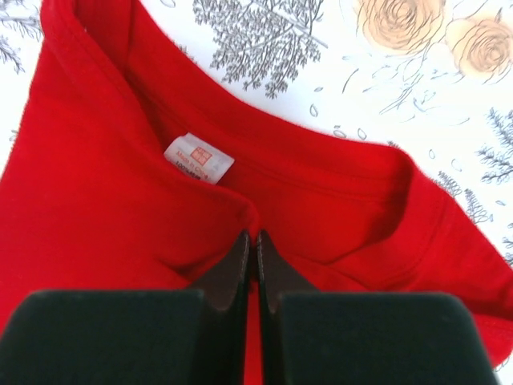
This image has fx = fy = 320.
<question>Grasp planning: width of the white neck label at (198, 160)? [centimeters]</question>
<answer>1.7cm</answer>
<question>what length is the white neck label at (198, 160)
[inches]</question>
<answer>1.1in</answer>
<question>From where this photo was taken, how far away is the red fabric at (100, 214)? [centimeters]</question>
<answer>15.1cm</answer>
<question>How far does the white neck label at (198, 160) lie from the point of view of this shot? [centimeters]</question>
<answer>14.5cm</answer>
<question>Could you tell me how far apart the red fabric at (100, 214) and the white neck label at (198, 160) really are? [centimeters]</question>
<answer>5.5cm</answer>
